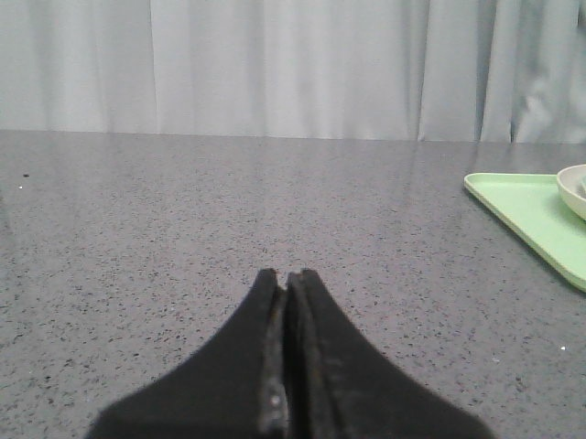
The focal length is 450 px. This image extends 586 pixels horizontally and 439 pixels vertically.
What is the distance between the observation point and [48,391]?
0.221 metres

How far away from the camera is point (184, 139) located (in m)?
0.742

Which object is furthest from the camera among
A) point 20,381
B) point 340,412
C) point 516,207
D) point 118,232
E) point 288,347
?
point 516,207

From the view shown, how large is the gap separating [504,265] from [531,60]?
1.764 feet

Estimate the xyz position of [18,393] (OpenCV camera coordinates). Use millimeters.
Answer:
(-134, 95, 220)

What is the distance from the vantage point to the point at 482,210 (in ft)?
1.524

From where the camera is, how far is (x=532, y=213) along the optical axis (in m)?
0.457

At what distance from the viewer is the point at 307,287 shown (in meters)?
0.108

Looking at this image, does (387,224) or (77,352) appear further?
(387,224)

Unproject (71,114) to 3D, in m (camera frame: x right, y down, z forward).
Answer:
(-0.373, -0.142, 0.761)

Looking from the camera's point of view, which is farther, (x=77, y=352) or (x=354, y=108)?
(x=354, y=108)

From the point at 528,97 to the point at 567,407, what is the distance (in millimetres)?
667

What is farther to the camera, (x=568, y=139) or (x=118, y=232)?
(x=568, y=139)

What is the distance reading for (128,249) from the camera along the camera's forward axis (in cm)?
36.7

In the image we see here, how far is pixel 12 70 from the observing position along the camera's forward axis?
737mm

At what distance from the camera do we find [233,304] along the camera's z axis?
296mm

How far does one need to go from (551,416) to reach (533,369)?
1.32 inches

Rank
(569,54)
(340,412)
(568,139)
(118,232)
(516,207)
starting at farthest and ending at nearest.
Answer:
(568,139)
(569,54)
(516,207)
(118,232)
(340,412)

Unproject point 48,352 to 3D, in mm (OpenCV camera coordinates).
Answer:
(-134, 84, 248)

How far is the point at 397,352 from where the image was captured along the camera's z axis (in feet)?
0.833

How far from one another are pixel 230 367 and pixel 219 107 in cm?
72.1

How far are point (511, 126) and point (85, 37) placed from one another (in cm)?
72.4

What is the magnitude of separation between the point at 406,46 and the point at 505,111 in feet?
0.671
